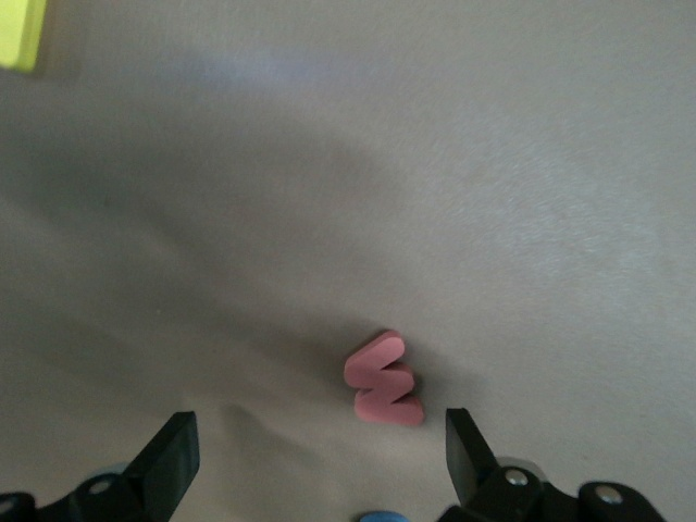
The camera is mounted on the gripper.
Find the distance between the pink letter and the camera. In cm, please. Answer in a sentence. Answer "can't see it" if you can't see it.
It's roughly 15.3 cm from the lens.
